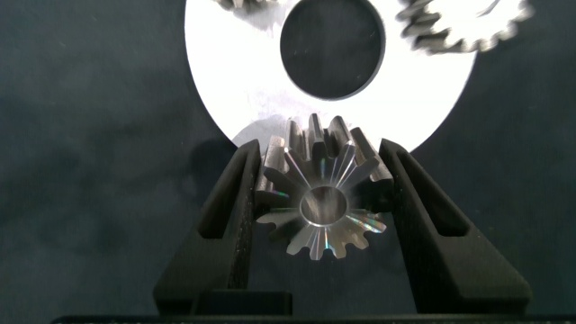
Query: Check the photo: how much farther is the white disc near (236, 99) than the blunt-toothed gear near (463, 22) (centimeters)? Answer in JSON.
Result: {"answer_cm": 3.3}
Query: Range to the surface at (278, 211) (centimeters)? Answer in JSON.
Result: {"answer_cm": 10.3}
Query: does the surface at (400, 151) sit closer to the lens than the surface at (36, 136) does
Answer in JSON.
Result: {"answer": true}
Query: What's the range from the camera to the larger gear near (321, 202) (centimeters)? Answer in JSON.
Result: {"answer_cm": 10.2}
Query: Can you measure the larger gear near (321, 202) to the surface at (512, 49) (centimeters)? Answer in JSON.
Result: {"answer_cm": 13.1}
